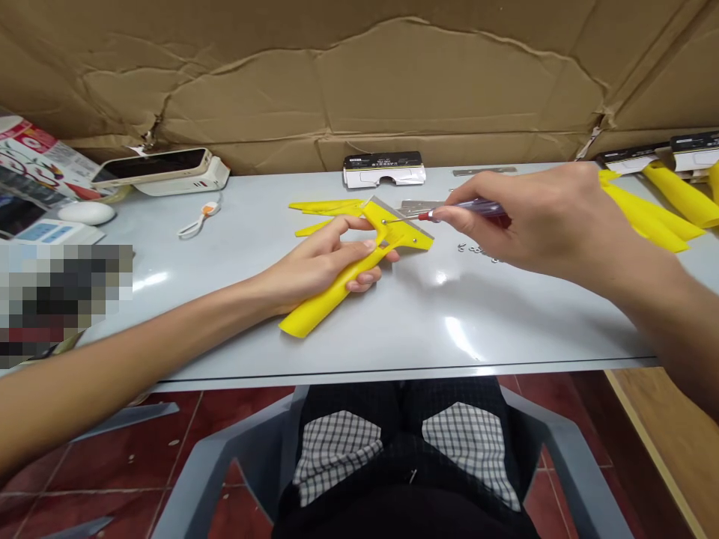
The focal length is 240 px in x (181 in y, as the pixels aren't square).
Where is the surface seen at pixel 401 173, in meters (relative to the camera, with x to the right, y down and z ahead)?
(0.061, -0.186, 0.342)

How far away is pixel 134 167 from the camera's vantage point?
1.428 ft

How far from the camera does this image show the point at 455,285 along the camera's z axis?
0.246 meters

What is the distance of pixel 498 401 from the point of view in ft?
1.325

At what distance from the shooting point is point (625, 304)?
0.437 feet

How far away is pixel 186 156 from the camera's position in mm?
436

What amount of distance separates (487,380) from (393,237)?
414mm

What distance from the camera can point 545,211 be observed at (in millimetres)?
109

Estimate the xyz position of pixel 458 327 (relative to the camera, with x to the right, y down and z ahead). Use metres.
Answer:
(0.097, 0.076, 0.224)

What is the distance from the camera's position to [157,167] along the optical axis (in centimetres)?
44.1

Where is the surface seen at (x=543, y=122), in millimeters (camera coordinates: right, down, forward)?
(259, -277, 301)

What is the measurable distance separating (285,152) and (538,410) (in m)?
0.710

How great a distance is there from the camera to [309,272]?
20.5cm

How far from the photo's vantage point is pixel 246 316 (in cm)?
22.4

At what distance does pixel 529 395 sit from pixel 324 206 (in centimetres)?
114.0

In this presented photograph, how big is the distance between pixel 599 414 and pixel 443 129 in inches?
48.31

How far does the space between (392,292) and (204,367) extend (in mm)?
203

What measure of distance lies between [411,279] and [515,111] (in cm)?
33.9
